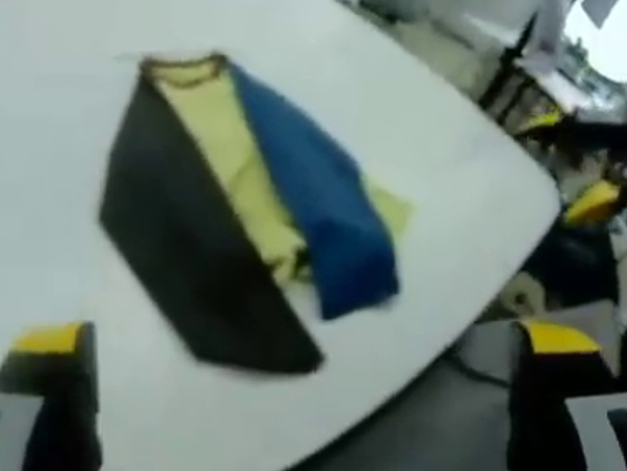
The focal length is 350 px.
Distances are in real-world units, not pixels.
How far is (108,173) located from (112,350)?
0.174 m

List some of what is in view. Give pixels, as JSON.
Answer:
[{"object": "garment", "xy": [246, 205]}]

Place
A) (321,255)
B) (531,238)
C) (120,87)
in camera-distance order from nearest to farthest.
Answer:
(321,255), (120,87), (531,238)

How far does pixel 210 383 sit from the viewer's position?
0.817 feet

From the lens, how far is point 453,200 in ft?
1.602

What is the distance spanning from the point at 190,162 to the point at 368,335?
0.239 meters

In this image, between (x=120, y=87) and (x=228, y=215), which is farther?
(x=120, y=87)

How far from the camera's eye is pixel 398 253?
39.2 centimetres

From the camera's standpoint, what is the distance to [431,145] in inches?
22.12

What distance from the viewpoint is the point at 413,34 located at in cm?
352.9

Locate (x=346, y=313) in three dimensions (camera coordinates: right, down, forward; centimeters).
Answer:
(3.1, 7.4, 32.6)

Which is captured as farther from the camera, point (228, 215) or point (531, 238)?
point (531, 238)

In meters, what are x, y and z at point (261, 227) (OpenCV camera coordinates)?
(-0.048, -0.007, 0.329)

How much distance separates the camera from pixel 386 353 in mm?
313

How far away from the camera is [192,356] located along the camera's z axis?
0.256m

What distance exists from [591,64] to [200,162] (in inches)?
147.45

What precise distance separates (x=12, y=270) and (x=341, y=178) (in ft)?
1.171

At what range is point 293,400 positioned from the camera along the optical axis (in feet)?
0.862
